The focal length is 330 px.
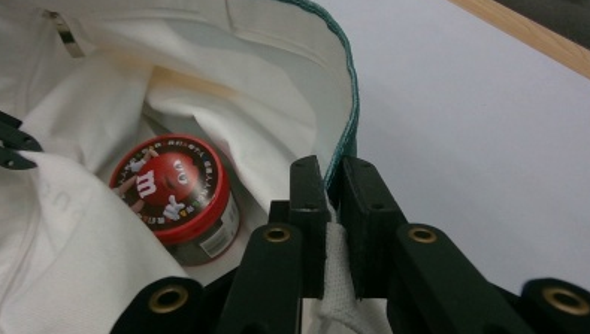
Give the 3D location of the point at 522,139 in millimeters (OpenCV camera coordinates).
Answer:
(207, -25, 290)

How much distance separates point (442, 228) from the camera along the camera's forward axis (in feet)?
0.816

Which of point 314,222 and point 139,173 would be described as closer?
point 314,222

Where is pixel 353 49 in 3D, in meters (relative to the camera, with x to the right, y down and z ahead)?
(0.063, -0.126, 0.345)

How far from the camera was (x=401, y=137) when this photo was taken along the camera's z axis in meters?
0.290

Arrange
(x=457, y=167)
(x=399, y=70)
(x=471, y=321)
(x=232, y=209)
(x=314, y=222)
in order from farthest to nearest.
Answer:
(x=399, y=70) > (x=457, y=167) > (x=232, y=209) > (x=314, y=222) > (x=471, y=321)

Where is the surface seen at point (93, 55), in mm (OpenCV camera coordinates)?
(-153, -85, 247)

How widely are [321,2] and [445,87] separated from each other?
18.0cm

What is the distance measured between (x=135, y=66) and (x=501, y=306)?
0.278 metres

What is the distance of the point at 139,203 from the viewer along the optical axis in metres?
0.177

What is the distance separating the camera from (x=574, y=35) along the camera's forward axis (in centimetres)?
125.1

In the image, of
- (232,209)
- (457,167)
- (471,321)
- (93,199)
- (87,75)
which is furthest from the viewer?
(457,167)

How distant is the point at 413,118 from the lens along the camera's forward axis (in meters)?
0.300

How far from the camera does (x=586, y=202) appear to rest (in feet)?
0.854

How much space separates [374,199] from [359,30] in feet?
1.075

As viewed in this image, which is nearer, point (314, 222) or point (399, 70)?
point (314, 222)

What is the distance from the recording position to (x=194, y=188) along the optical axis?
18.1 cm

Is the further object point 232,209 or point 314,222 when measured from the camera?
point 232,209

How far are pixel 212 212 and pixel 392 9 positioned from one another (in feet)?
1.089

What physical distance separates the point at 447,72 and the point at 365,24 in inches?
4.21

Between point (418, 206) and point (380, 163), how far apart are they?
48mm

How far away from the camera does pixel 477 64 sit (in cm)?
33.6

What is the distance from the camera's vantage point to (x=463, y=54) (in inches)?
13.50
